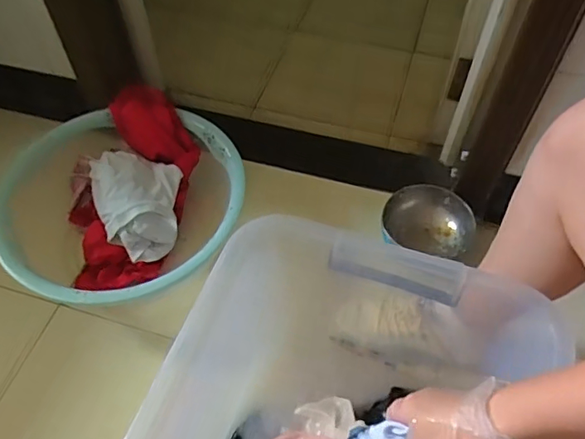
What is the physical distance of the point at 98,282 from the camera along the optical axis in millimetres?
802

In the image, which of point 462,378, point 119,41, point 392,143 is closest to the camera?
point 462,378

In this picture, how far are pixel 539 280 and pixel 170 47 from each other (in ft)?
2.725

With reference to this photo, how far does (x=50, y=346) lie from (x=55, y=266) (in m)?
0.138

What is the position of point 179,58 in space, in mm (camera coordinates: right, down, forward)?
(-233, -332, 1058)

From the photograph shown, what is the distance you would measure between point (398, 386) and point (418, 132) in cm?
54.3

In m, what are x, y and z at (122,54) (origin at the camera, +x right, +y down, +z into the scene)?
(-0.316, -0.307, 0.954)

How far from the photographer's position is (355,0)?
151.7cm

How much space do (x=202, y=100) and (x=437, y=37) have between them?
829 mm

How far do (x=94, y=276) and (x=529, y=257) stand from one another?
632 mm

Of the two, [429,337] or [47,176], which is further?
[47,176]

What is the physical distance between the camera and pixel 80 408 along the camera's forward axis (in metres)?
0.843

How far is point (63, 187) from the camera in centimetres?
89.3

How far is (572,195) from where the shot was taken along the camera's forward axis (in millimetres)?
430

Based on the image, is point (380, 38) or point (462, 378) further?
point (380, 38)

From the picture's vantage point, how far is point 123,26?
3.070ft

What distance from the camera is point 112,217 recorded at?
31.67 inches

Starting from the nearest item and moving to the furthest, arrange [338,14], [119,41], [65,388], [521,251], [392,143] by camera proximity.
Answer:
1. [521,251]
2. [65,388]
3. [119,41]
4. [392,143]
5. [338,14]

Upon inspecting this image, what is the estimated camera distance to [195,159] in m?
0.898

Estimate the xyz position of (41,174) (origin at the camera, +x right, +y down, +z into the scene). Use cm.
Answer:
(-42.6, -7.7, 87.3)

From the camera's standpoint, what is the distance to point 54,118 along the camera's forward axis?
3.344 ft

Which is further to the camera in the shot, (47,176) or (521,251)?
(47,176)

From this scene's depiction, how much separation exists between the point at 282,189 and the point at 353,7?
0.841 metres
